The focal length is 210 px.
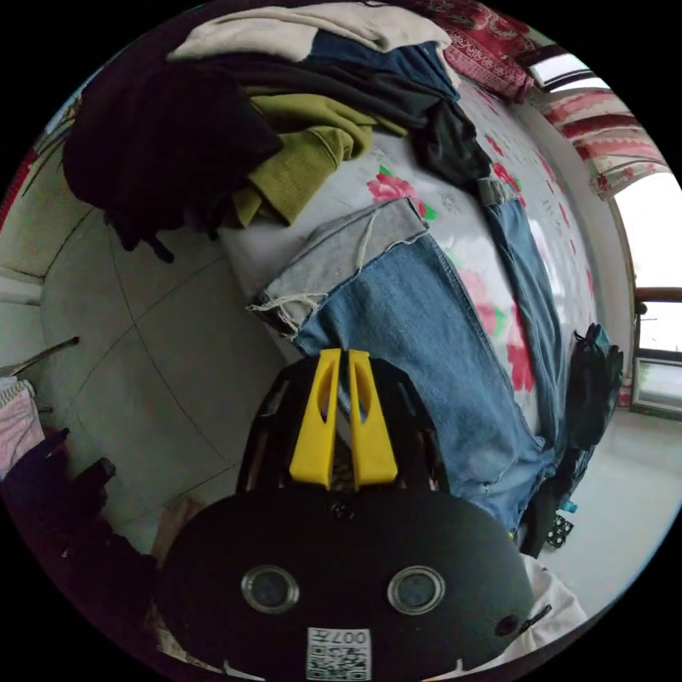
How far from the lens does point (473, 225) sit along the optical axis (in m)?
0.276

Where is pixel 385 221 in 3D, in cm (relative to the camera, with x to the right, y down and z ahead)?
(4.4, -12.1, 18.6)

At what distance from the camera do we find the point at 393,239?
0.629 ft

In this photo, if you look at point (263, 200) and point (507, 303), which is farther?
point (507, 303)

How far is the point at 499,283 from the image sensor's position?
29.4 cm

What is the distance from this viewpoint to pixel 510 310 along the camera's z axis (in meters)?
0.303

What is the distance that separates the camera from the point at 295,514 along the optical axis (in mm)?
43

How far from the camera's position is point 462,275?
26.6cm

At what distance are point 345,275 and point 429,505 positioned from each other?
0.173 meters

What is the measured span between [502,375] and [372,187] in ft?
1.127

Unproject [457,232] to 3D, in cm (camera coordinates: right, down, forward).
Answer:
(17.8, -17.0, 26.4)

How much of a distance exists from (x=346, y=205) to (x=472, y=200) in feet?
0.869

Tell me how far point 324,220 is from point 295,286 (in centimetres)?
9.5

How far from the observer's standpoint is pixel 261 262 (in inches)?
7.51

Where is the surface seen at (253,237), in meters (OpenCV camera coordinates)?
(-0.090, -0.106, 0.187)

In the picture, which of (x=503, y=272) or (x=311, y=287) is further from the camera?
(x=503, y=272)

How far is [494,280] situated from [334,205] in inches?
11.36

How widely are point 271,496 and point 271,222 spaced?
0.224 m

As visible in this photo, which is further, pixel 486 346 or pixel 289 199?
pixel 486 346

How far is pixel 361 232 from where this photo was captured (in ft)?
0.586

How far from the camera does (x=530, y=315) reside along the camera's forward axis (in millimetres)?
305
